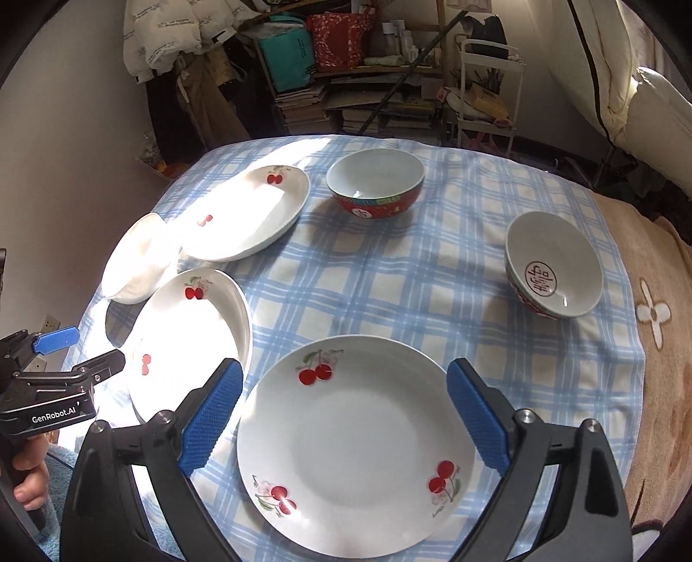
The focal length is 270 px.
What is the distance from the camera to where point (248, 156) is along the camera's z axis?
0.455 m

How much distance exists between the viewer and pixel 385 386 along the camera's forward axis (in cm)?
20.7

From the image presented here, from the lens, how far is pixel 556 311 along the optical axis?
16.5cm

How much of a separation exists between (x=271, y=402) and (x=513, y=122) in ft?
3.026

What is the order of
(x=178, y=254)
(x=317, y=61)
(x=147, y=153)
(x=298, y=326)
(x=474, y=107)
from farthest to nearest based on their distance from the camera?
(x=147, y=153), (x=317, y=61), (x=474, y=107), (x=178, y=254), (x=298, y=326)

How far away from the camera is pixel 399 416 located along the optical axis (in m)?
0.195

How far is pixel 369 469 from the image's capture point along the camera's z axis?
0.176 metres

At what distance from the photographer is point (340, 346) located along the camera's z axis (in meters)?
0.215

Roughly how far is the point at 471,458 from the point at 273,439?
0.160m

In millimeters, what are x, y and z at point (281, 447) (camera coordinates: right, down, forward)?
(-55, 137, 195)

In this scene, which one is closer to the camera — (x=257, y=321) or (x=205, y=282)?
(x=257, y=321)

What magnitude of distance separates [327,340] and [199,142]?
112.9cm

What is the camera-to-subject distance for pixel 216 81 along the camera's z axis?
2.433 feet

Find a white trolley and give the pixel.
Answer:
[490, 62]

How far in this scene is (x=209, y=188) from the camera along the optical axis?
1.365 feet

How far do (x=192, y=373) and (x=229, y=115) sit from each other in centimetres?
106.8

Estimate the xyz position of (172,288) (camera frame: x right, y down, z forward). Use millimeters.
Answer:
(-214, 2, 282)

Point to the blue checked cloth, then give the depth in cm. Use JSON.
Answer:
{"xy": [389, 281], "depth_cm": 25.5}

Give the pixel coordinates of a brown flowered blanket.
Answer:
(658, 316)

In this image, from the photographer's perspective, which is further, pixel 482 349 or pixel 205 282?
pixel 205 282
